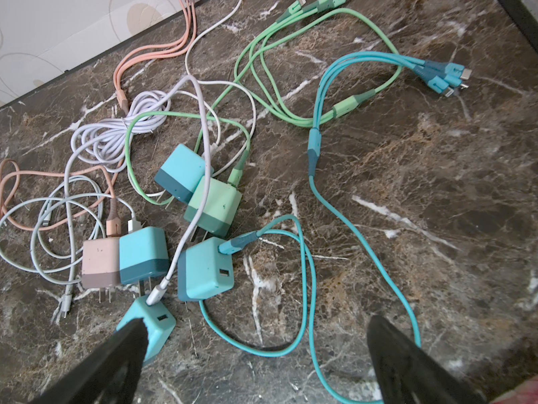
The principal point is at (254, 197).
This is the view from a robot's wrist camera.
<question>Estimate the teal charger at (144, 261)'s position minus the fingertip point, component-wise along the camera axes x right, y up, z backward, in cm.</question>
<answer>(-10.7, -0.5, -12.2)</answer>
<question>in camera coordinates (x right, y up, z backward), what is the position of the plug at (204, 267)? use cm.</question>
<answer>(-4.3, -5.2, -18.6)</answer>
